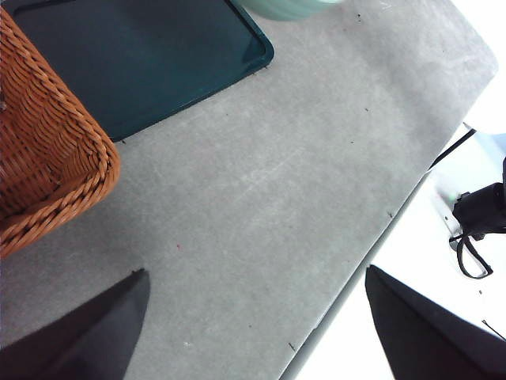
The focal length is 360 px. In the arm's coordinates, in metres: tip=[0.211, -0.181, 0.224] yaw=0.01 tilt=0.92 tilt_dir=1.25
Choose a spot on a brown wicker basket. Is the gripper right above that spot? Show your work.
Brown wicker basket: pixel (58, 160)
Where the gripper would land: (161, 341)
Error right in the image ≈ -0.101 m
Error up in the image ≈ 0.125 m
Image right, in the arm's axes = (cos(yaw), sin(yaw)) = (cos(0.01), sin(0.01)) = (1.000, 0.010)
Image up, in the arm's axes = (-sin(yaw), cos(yaw)) = (-0.010, 1.000)
Move = error right × image right + error up × image up = -0.101 × (1.000, 0.010) + 0.125 × (-0.010, 1.000) = (-0.102, 0.124) m
Goal = tip + move = (0.211, -0.181) + (-0.102, 0.124) = (0.109, -0.057) m
Distance to move = √((-0.102)² + 0.124²) = 0.161 m
Lined up (within 0.02 m)? 0.161 ≥ 0.02, so no
